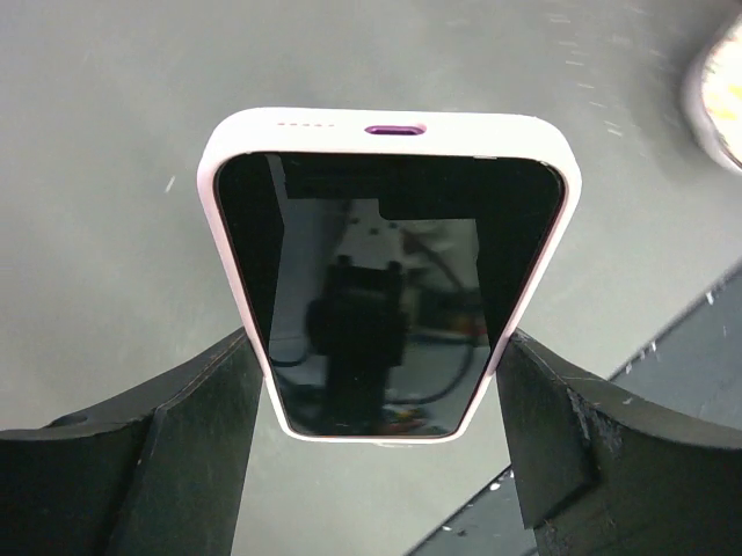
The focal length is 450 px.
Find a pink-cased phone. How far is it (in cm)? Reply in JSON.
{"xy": [259, 130], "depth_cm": 7.9}
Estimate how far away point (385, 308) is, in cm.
11.6
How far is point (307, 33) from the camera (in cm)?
25.9
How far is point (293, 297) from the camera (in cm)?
11.2
